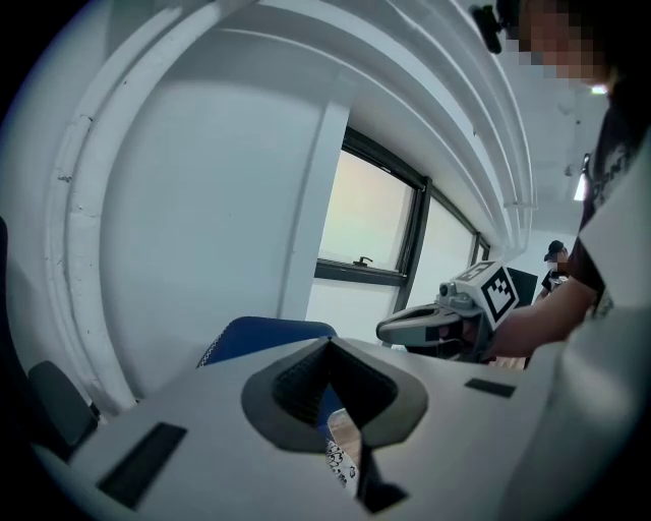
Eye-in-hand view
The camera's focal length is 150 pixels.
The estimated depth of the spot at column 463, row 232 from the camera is 60.8 in.
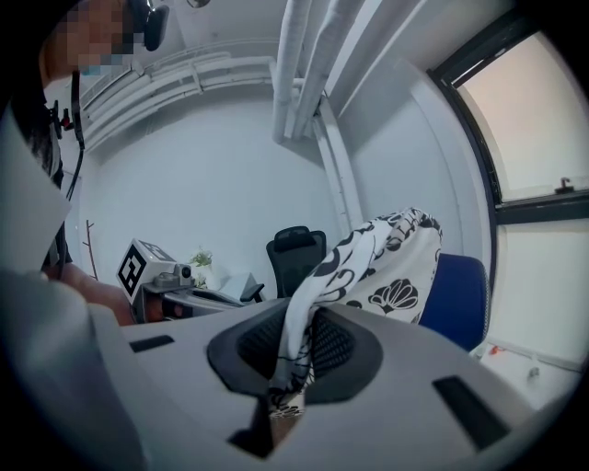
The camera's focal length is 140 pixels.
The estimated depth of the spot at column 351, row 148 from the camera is 40.1 in.
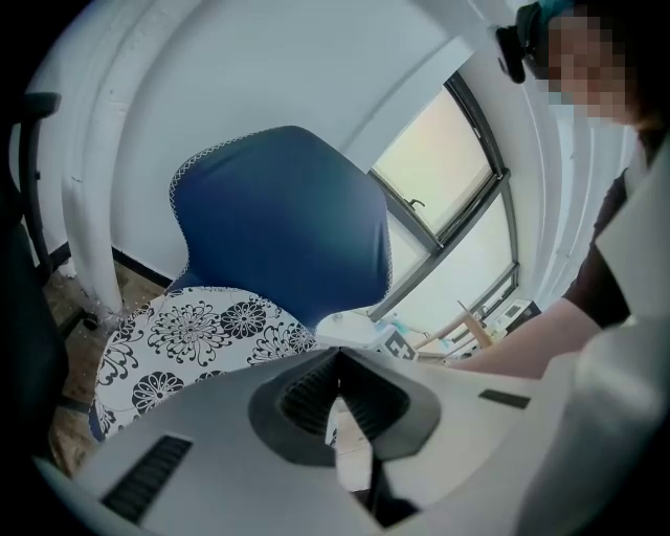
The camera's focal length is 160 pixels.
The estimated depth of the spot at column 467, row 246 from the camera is 41.7 in.
